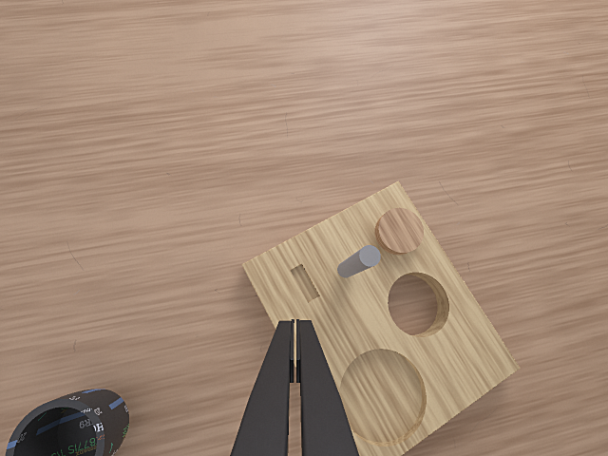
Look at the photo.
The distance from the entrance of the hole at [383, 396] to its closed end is 6 millimeters.
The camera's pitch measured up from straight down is 15°.
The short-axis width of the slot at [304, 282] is 8 millimeters.
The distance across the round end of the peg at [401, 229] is 29 millimeters.
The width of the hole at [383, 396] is 50 millimeters.
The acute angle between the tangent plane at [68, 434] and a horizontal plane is 0°.
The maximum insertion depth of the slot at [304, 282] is 3 millimeters.
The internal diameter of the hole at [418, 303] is 39 millimeters.
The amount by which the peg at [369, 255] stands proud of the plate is 53 millimeters.
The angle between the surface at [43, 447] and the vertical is 4°.
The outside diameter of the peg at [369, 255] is 10 millimeters.
